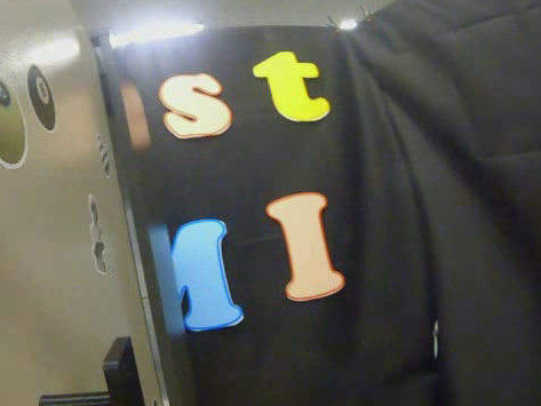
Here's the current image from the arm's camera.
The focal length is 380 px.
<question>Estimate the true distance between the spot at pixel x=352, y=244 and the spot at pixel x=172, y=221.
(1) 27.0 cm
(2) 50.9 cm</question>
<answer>(2)</answer>
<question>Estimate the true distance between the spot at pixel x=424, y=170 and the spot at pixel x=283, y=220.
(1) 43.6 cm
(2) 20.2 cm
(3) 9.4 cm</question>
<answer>(1)</answer>
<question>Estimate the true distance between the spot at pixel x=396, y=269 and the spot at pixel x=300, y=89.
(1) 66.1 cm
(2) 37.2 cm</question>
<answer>(1)</answer>
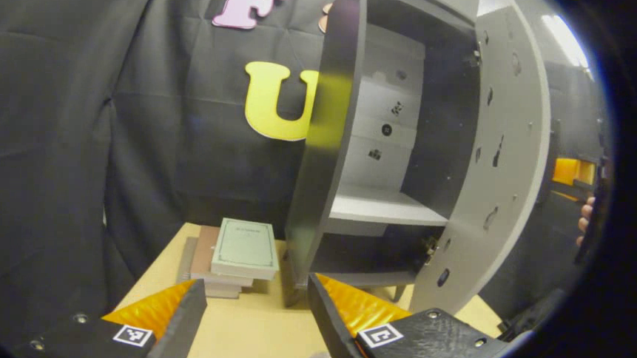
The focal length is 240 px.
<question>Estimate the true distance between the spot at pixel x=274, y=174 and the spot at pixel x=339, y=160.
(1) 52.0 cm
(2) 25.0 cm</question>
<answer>(1)</answer>
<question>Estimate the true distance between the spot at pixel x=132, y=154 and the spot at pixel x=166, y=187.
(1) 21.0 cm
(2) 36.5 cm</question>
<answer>(1)</answer>
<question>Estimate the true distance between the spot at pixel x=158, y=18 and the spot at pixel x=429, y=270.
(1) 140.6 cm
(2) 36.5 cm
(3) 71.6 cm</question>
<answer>(1)</answer>
